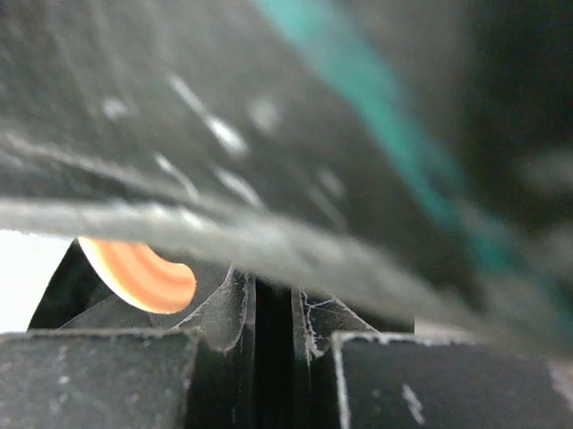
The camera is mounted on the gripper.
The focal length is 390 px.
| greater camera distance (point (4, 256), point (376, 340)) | Point (4, 256). |
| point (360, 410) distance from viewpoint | 3 cm. |
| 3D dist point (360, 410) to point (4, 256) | 53 cm. |
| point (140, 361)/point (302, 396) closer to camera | Point (140, 361). |
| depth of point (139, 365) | 3 cm. |
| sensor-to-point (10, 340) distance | 3 cm. |
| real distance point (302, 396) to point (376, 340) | 3 cm. |
